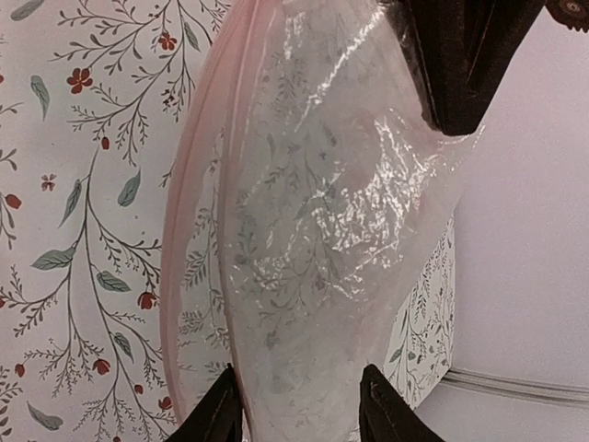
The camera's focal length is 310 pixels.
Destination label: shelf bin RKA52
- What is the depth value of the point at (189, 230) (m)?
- Around 0.210m
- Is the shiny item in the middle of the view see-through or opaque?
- It is see-through.
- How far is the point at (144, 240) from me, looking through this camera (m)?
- Around 0.189m
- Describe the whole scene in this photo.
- A clear, shiny plastic bag or sheet with pinkish edges hangs in front of the camera, with dark gripper parts at the top and bottom of the view. Behind it is a white surface printed with vines, leaves and small red flowers. A plain pale surface fills the right side.
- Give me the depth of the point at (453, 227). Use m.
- Around 0.551m
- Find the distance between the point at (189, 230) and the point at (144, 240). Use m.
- Around 0.033m
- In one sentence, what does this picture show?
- A close-up shows a clear plastic bag or sheet with pink edging among dark gripper parts, against a white floral-patterned surface.
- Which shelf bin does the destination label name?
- The label names shelf bin RKA52.
